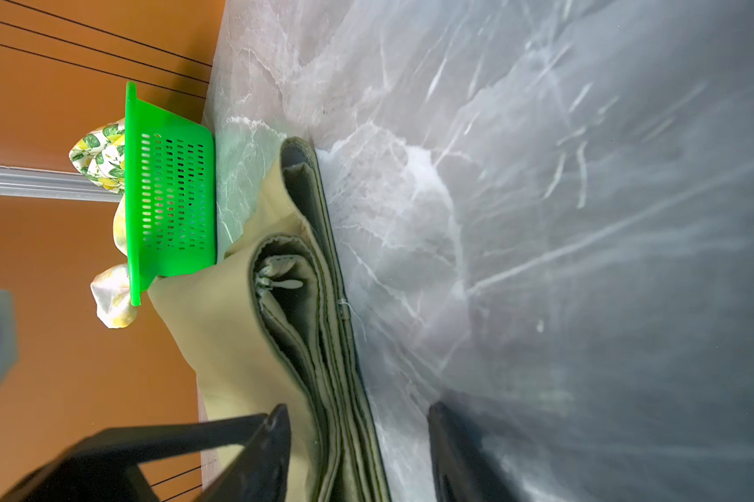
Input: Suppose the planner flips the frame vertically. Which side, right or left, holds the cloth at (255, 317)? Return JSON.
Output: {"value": "left"}
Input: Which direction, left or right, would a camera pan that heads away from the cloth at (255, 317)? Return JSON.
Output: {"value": "right"}
